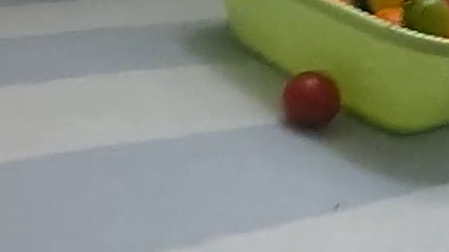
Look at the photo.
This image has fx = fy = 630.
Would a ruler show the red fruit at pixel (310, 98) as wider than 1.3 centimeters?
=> Yes.
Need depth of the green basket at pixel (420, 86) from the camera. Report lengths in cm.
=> Its depth is about 26 centimeters.
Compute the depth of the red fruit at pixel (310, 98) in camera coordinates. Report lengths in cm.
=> Somewhere near 27 centimeters.
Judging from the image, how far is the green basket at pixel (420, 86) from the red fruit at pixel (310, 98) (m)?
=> They're about 0.05 meters apart.
